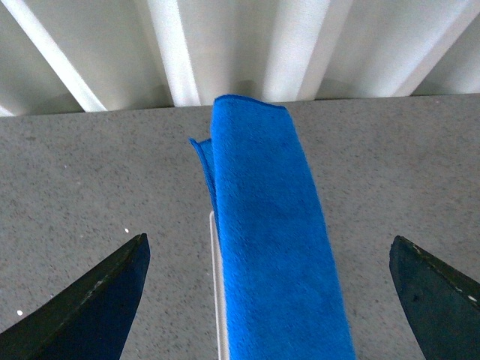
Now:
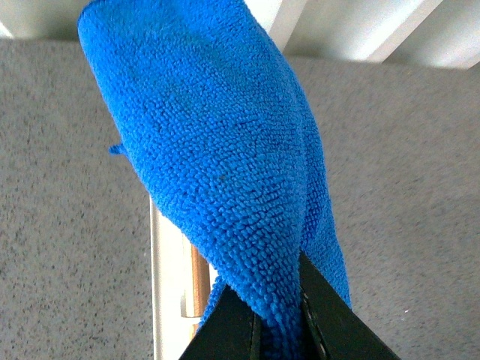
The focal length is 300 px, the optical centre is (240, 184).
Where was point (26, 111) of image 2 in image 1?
[117, 165]
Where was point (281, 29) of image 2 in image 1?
[310, 83]
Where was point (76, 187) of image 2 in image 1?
[154, 221]
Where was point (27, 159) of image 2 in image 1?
[118, 201]
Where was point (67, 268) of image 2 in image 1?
[150, 286]
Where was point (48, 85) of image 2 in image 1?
[131, 144]
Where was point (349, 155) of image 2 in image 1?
[383, 182]
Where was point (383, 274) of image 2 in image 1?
hidden
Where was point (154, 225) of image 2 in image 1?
[215, 249]
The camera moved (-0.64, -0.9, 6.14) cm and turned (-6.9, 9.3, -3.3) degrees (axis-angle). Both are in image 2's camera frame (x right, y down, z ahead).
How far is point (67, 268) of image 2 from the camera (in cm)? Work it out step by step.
Match in image 1: (150, 286)
Lens distortion: small
Without the rotation = (150, 286) rotated by (6.9, -9.3, 3.3) degrees = (93, 245)
Disparity in x = 93 − 67 = 26 px
Pixels from centre = 93 − 240 = -147 px
Depth = (focal length × move right − pixels from centre × move ahead) ÷ disparity = (300 × (-0.64) − (-147) × 6.14) ÷ 26 = (-192 − (-902.58)) ÷ 26 = 710.58 ÷ 26 = 27.3 cm
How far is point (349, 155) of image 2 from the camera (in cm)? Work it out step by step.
Match in image 1: (383, 182)
Lens distortion: small
Without the rotation = (383, 182) rotated by (6.9, -9.3, 3.3) degrees = (329, 153)
Disparity in x = 329 − 349 = -20 px
Pixels from centre = 329 − 240 = 89 px
Depth = (focal length × move right − pixels from centre × move ahead) ÷ disparity = (300 × (-0.64) − 89 × 6.14) ÷ (-20) = (-192 − 546.46) ÷ (-20) = -738.46 ÷ (-20) = 36.9 cm
